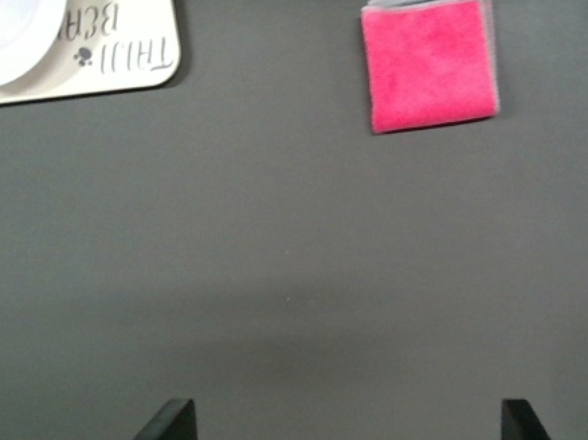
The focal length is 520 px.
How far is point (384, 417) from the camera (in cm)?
58.1
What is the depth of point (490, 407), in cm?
56.5
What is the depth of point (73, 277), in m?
0.58
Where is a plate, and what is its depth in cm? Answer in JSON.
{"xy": [0, 20], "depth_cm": 53.5}
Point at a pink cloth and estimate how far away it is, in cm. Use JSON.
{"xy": [430, 43], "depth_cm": 48.0}
